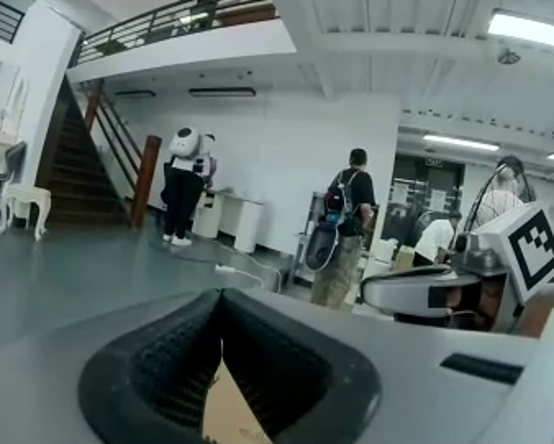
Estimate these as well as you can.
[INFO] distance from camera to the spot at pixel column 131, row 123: 177.5 inches
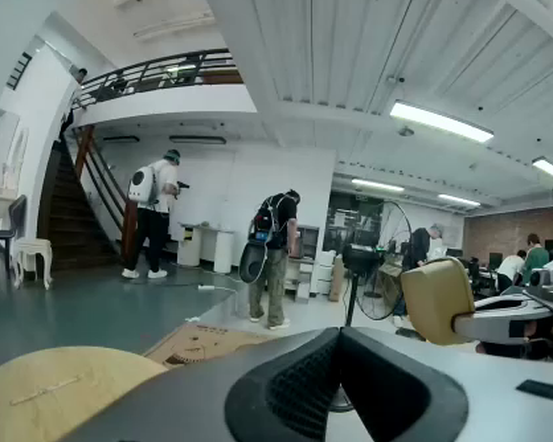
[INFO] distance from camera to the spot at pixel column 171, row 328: 62.0 inches
